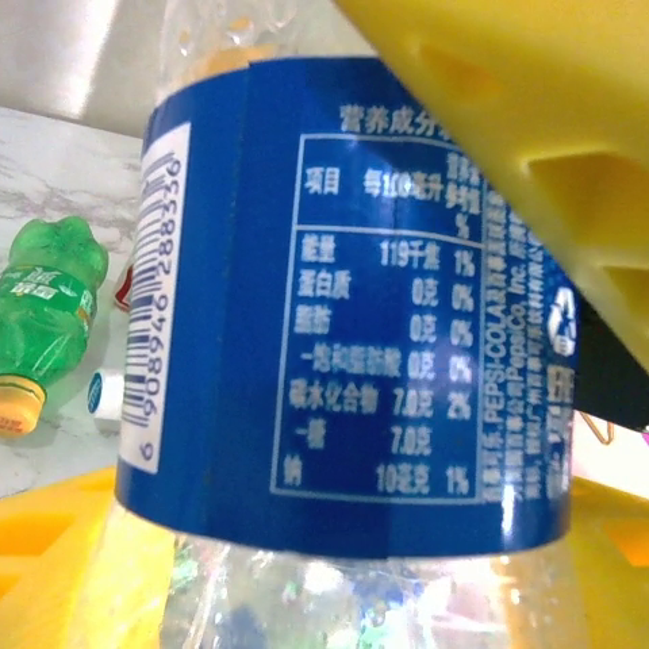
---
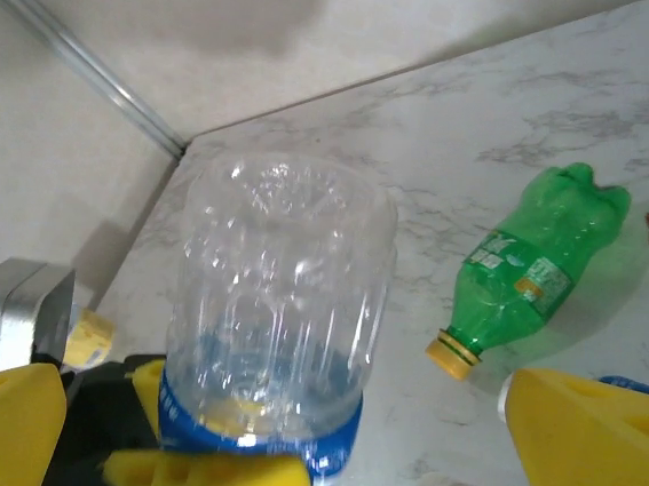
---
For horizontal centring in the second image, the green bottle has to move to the left.
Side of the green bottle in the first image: left.
